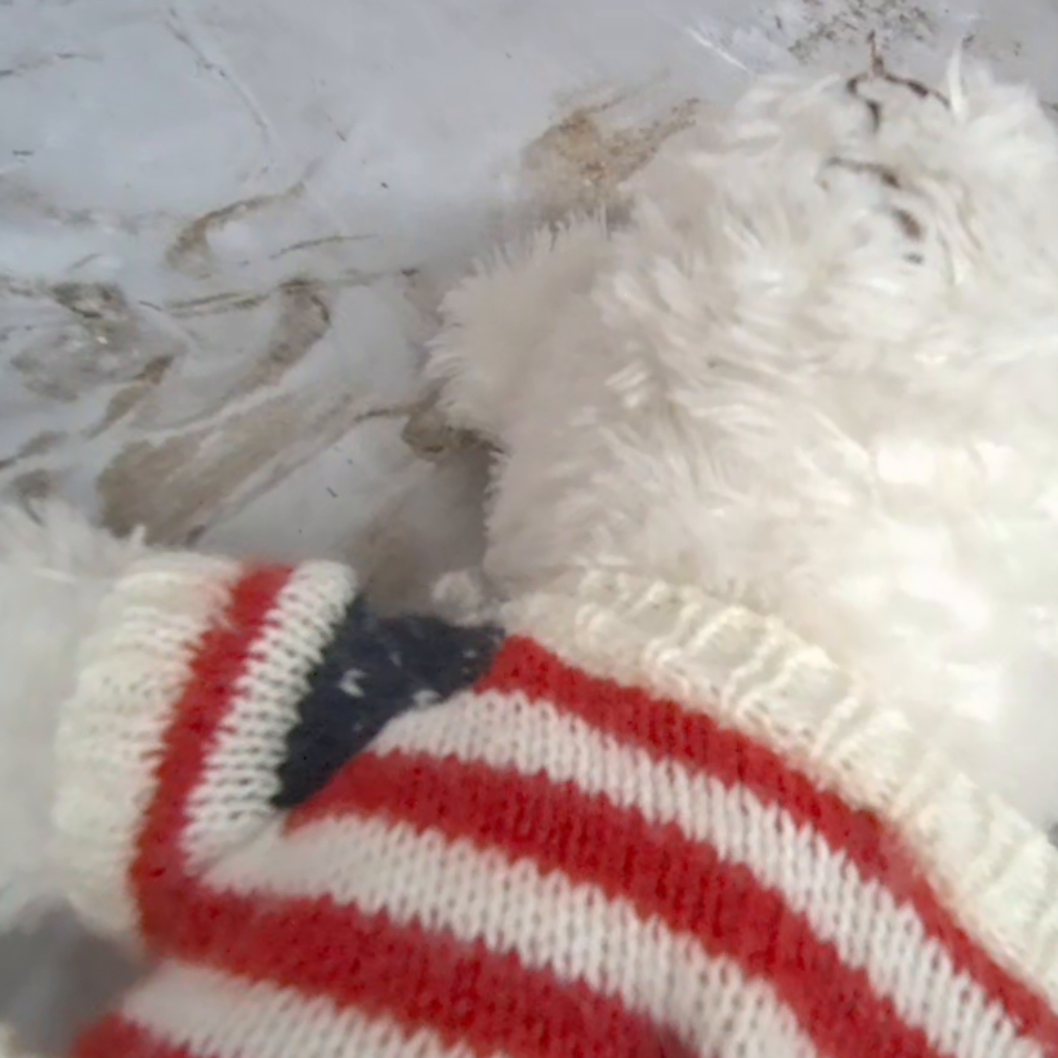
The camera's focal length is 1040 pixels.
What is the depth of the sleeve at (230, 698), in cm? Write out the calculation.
Real span ≈ 3.1 cm
Opposite edges: (131, 572), (307, 796)
Apparent span = √((307 − 131)² + (796 − 572)²) = 285 px
Depth = focal length × real span ÷ apparent span = 1040 × 3.1 ÷ 285 = 11.3 cm
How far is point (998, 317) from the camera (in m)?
0.14
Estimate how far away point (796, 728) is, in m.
0.11
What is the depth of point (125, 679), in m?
0.11
